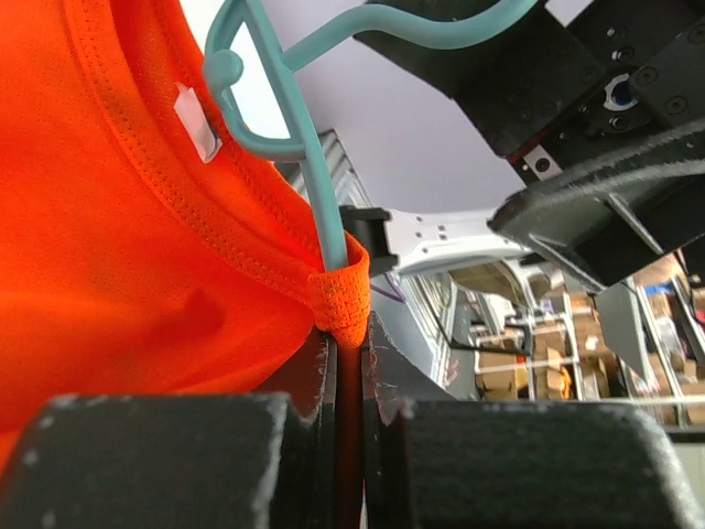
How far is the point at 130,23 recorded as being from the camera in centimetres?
15.1

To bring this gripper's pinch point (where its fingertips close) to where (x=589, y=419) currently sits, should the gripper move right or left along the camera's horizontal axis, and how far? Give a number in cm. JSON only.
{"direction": "right", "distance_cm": 2.0}

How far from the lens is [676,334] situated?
3255mm

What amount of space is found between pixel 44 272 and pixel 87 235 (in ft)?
0.068

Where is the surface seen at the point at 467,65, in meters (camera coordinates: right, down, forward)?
(0.050, -0.091, 0.191)

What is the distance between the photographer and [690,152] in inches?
5.08

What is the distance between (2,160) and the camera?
0.517 ft

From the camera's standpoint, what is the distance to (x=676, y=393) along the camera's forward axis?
305.8 centimetres

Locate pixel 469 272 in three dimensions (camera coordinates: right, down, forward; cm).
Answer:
(28.3, 1.2, 107.3)

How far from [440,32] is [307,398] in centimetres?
10.1

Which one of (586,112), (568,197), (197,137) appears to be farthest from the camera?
(586,112)

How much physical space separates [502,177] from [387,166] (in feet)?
0.633

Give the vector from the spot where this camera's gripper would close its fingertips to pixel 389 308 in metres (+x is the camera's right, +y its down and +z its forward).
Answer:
(0.063, 0.056, 0.644)

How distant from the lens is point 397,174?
2.461 ft

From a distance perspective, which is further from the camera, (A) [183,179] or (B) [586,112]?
(B) [586,112]

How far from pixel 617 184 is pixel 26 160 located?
0.677ft

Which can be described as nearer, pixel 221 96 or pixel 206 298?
pixel 221 96

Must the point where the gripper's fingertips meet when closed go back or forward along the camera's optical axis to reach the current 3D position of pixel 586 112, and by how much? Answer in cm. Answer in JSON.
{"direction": "forward", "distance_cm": 3.0}

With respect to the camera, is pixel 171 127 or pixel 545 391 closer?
pixel 171 127

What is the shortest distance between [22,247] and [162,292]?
0.053 m

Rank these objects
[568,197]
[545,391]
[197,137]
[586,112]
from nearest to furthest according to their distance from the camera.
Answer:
[568,197]
[197,137]
[586,112]
[545,391]

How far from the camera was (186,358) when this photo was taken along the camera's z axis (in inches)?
6.47

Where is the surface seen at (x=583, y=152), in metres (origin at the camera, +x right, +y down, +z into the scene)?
(0.096, -0.049, 0.181)

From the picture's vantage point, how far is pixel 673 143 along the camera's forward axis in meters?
0.127

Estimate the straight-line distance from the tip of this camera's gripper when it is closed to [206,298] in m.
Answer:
0.058

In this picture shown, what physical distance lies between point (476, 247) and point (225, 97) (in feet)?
1.293

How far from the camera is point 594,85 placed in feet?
0.562
